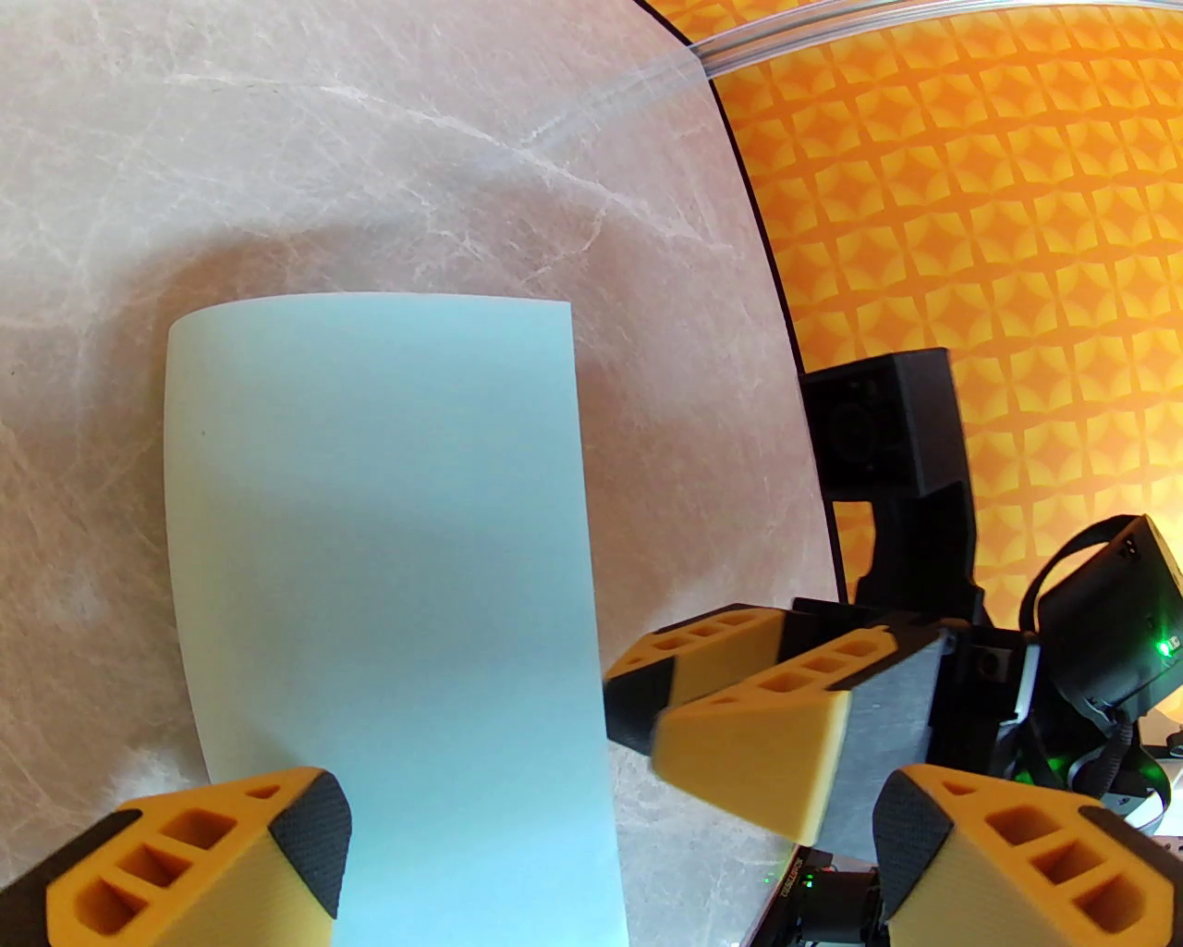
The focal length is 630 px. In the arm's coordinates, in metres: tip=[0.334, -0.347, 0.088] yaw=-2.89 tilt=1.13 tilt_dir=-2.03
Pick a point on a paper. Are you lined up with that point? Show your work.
Paper: pixel (387, 556)
Going straight down, the gripper lands at: (440, 763)
Error right in the picture ≈ -0.015 m
Error up in the picture ≈ 0.037 m
Picture right, in the arm's axes = (cos(yaw), sin(yaw)) = (cos(-2.89), sin(-2.89)) = (-0.969, -0.249)
Picture up, in the arm's axes = (-sin(yaw), cos(yaw)) = (0.249, -0.969)
Move = error right * picture right + error up * picture up = -0.015 * (-0.969, -0.249) + 0.037 * (0.249, -0.969) = (0.024, -0.032) m
New position = tip + move = (0.334, -0.347) + (0.024, -0.032) = (0.358, -0.379) m
Length of the move = sqrt(0.024^2 + (-0.032)^2) = 0.040 m
Lined up (within 0.02 m)? 0.040 >= 0.02, so no
